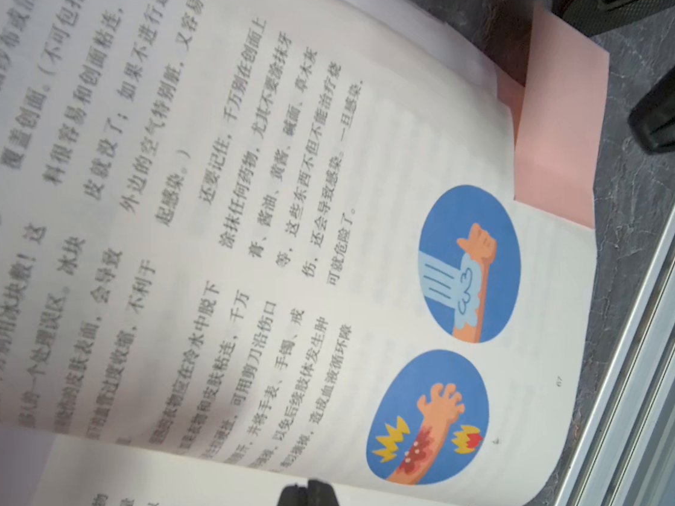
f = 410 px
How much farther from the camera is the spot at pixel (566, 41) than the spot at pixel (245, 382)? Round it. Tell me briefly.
Depth difference is 6 cm.
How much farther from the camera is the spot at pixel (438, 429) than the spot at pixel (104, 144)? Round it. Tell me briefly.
Depth difference is 5 cm.
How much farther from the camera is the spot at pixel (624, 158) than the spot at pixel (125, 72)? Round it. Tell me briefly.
Depth difference is 12 cm.
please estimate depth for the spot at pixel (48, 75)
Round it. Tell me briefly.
Its depth is about 9 cm.
